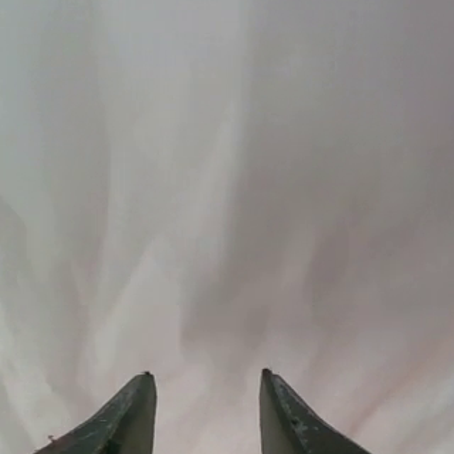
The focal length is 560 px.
Am I, at my fingertips, closer than 60mm to the paper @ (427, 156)? True or false? false
